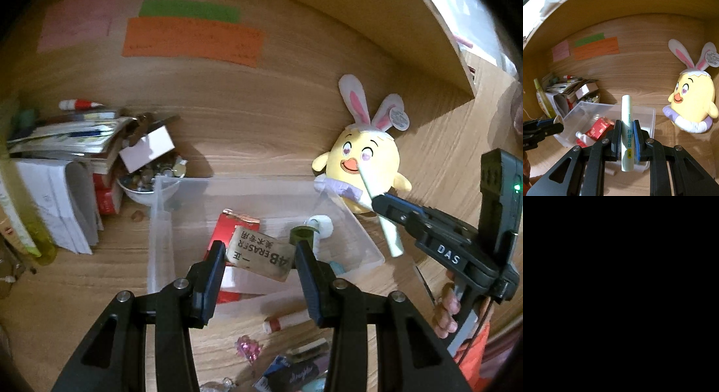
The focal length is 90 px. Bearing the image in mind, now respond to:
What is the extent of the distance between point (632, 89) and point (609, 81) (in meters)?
0.10

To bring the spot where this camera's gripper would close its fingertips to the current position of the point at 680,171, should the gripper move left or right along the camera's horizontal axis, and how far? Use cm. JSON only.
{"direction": "right", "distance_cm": 3.1}

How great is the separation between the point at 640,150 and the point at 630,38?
1.027 ft

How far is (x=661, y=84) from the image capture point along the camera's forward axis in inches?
12.47

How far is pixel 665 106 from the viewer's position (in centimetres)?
25.4

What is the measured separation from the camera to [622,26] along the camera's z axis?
245 mm

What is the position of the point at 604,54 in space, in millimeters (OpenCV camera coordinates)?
(-62, -164, 319)

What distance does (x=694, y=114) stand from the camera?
0.17 m

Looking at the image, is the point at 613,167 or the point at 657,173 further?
the point at 613,167

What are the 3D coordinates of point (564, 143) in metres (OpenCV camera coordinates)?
(-0.176, 0.136, 0.220)

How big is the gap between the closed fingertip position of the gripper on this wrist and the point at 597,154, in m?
0.07

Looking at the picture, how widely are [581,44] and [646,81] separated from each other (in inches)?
11.86

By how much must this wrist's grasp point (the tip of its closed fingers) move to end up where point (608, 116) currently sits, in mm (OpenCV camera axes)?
(-51, 23, 181)

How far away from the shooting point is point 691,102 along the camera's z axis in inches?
6.73

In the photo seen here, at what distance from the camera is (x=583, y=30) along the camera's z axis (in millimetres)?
280

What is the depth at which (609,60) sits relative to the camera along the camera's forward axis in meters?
0.33

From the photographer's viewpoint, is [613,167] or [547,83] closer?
[613,167]

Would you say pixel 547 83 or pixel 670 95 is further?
pixel 547 83

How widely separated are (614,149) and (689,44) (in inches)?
13.54

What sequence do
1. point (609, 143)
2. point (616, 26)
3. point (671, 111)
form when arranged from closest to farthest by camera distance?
point (609, 143)
point (671, 111)
point (616, 26)

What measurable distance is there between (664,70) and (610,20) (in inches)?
10.27

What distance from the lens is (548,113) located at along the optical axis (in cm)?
33.7

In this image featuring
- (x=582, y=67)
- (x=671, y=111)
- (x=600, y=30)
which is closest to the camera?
(x=671, y=111)

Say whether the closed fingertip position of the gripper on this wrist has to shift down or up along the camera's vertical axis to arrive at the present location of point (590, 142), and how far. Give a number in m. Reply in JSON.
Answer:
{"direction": "down", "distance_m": 0.084}

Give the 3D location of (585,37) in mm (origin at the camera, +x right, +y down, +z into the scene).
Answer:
(-144, -240, 297)

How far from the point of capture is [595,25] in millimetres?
261

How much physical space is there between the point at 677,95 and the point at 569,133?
1.136ft
